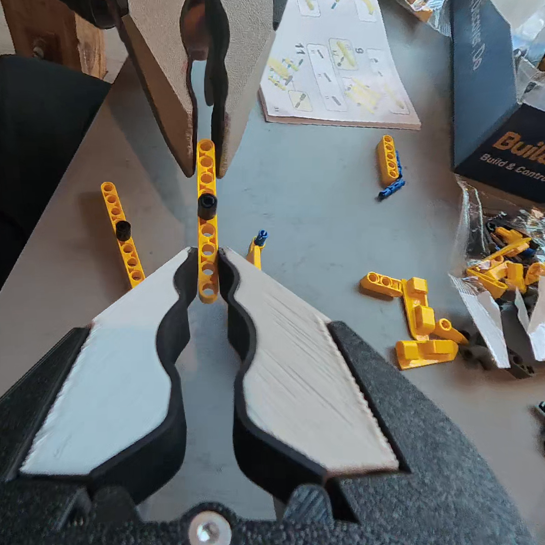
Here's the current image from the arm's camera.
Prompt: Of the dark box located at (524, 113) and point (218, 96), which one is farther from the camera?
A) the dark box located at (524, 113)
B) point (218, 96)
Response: A

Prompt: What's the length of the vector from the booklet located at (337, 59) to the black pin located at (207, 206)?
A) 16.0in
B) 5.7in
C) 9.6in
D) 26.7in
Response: C

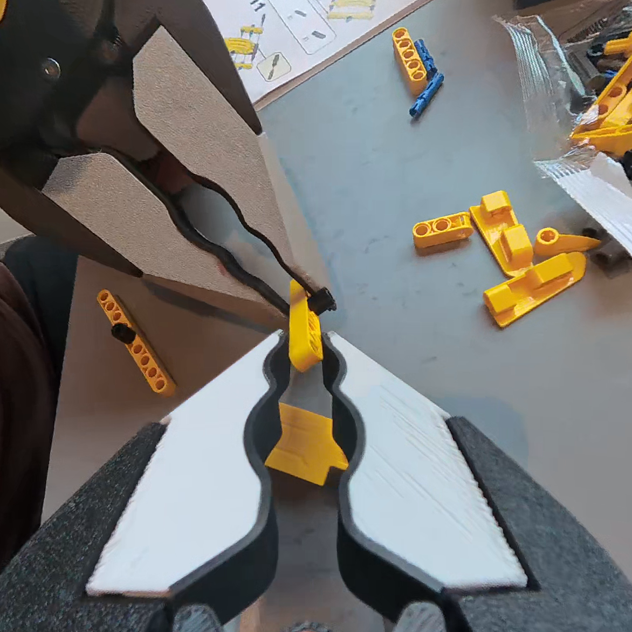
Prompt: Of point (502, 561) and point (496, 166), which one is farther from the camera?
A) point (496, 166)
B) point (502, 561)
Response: A

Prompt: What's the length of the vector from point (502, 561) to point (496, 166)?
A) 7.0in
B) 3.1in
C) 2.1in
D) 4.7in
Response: A

